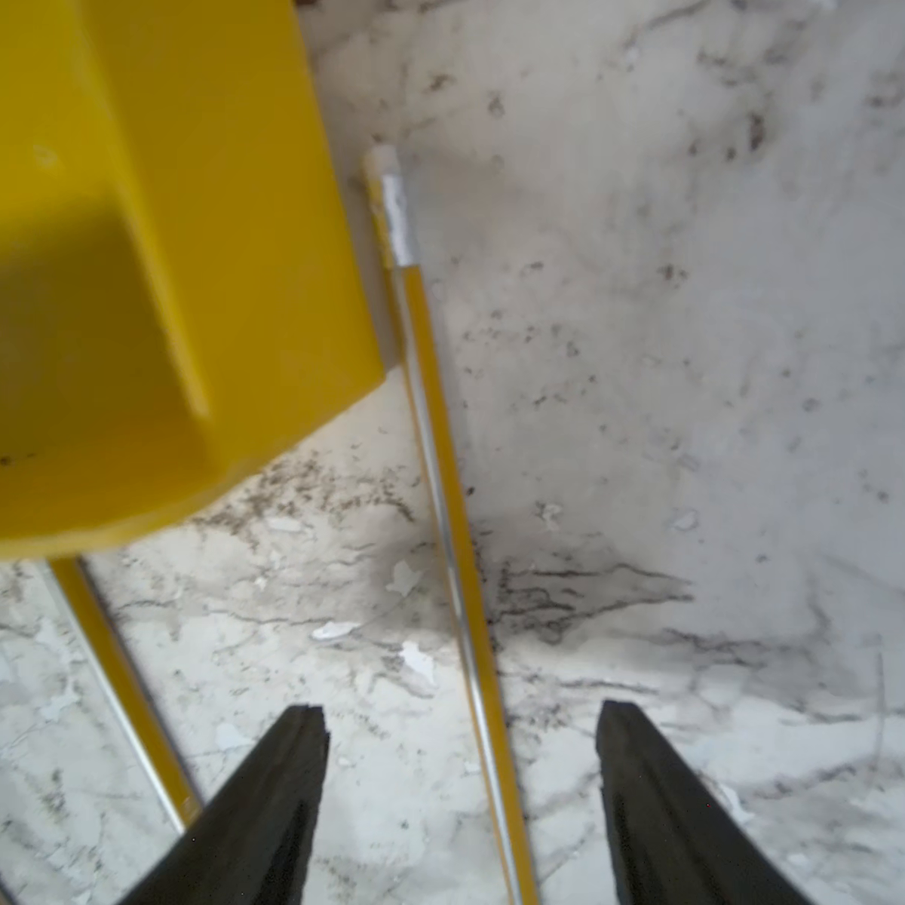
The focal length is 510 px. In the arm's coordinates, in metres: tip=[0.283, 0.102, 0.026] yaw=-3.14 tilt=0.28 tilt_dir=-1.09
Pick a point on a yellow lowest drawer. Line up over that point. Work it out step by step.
Yellow lowest drawer: at (44, 312)
Spot straight below the gripper: (462, 666)
Offset right in the picture ≈ -0.091 m
Offset up in the picture ≈ 0.072 m
Picture right, in the arm's axes = (cos(yaw), sin(yaw)) = (cos(-3.14), sin(-3.14)) = (-1.000, -0.002)
Picture up, in the arm's axes = (-sin(yaw), cos(yaw)) = (0.002, -1.000)
Move = offset right × picture right + offset up × picture up = -0.091 × (-1.000, -0.002) + 0.072 × (0.002, -1.000) = (0.091, -0.072) m
Goal = tip + move = (0.283, 0.102) + (0.091, -0.072) = (0.374, 0.030) m
Length of the move = √(0.091² + (-0.072)²) = 0.116 m
Lined up to begin with (within 0.02 m)? 0.116 ≥ 0.02, so no
